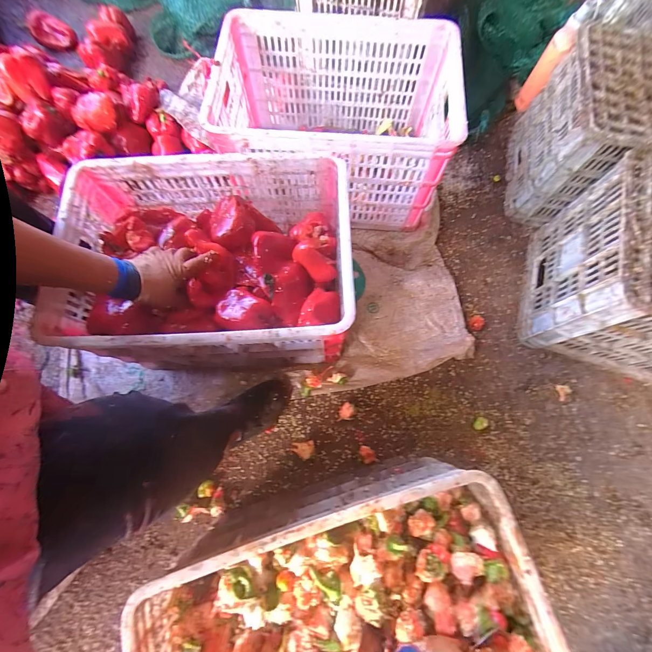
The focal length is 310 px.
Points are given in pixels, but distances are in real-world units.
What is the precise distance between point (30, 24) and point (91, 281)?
120.7 cm

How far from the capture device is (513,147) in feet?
2.998

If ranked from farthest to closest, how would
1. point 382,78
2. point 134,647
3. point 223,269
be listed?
1. point 382,78
2. point 223,269
3. point 134,647

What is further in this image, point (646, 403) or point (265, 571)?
point (646, 403)

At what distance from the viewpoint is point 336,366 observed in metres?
0.731

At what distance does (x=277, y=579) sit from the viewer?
41.3 cm

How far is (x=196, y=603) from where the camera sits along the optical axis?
0.431m

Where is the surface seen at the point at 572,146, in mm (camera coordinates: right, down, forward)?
(533, -387, 660)

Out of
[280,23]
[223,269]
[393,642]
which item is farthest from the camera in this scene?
[280,23]

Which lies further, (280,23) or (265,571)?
(280,23)

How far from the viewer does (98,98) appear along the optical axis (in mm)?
788

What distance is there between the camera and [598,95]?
0.644m

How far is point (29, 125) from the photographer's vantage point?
0.771 m

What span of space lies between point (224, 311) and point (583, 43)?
3.223 feet

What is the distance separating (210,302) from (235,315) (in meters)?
0.065

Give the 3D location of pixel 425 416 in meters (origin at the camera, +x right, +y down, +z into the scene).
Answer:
(0.232, 0.212, 0.713)

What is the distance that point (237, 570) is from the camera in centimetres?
42.2

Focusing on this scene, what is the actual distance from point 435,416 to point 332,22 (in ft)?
2.971

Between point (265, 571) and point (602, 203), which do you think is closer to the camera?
point (265, 571)

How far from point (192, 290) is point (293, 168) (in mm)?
297

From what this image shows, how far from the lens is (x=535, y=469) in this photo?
68.3cm

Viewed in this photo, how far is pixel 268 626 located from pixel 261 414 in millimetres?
338

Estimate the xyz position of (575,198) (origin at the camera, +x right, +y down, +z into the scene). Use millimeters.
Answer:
(609, -313, 746)
